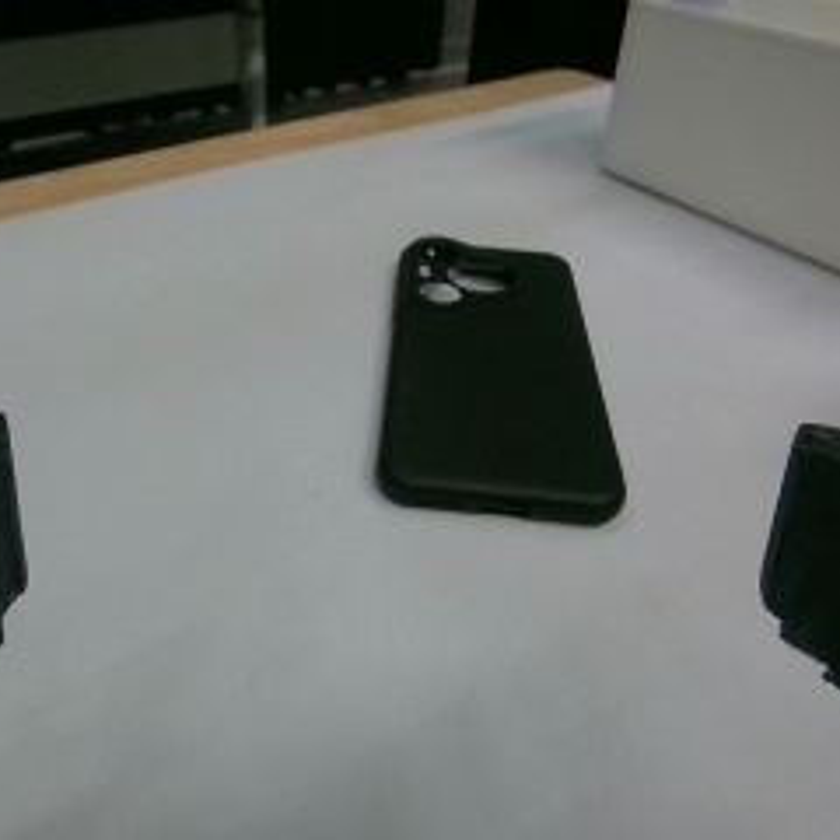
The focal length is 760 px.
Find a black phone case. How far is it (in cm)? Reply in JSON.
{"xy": [498, 446], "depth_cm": 24.7}
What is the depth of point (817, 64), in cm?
33.2
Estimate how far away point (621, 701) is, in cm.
19.0
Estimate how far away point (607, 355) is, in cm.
30.5
